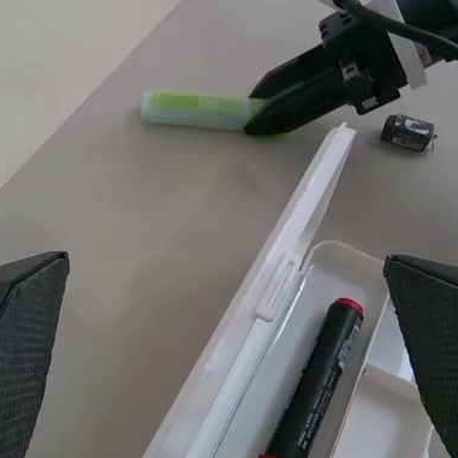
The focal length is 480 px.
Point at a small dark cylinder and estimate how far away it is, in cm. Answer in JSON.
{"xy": [408, 131], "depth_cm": 31.2}
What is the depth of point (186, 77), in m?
0.35
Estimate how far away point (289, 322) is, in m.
0.25
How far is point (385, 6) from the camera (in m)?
0.24
